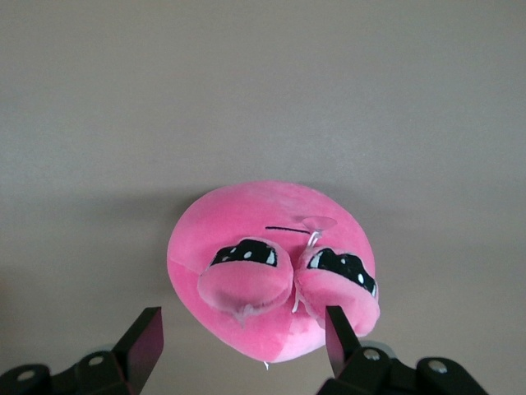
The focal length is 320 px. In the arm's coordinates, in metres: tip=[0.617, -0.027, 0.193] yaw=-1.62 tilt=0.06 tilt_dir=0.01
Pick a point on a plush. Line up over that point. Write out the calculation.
Plush: pixel (265, 253)
Going straight down, the gripper lands at: (245, 305)
Gap right in the picture ≈ 0.012 m
Gap up in the picture ≈ 0.024 m
Picture right, in the arm's axes = (cos(yaw), sin(yaw)) = (cos(-1.62), sin(-1.62)) = (-0.049, -0.999)
Picture up, in the arm's axes = (-sin(yaw), cos(yaw)) = (0.999, -0.049)
Move = gap right × picture right + gap up × picture up = 0.012 × (-0.049, -0.999) + 0.024 × (0.999, -0.049) = (0.023, -0.013) m
Target = tip + move = (0.617, -0.027) + (0.023, -0.013) = (0.640, -0.040) m
Distance to move = √(0.023² + (-0.013)²) = 0.026 m
Lined up to begin with (within 0.02 m)? 0.026 ≥ 0.02, so no
